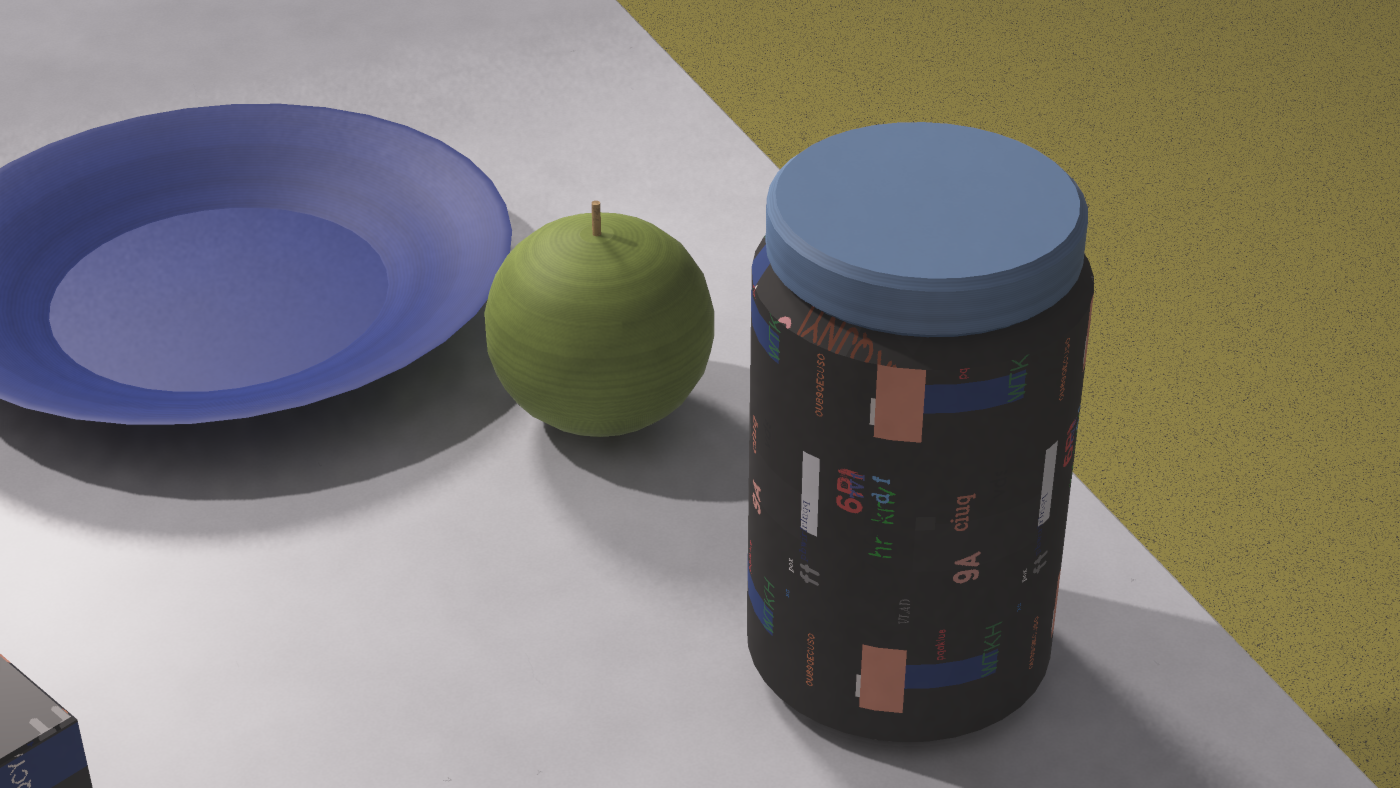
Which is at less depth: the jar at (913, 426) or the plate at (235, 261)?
jar

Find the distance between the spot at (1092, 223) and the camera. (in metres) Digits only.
2.129

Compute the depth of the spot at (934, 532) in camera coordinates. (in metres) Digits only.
0.509

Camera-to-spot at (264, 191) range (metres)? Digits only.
0.758

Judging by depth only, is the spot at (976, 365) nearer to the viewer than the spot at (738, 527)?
yep

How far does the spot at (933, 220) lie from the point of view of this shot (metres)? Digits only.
0.494

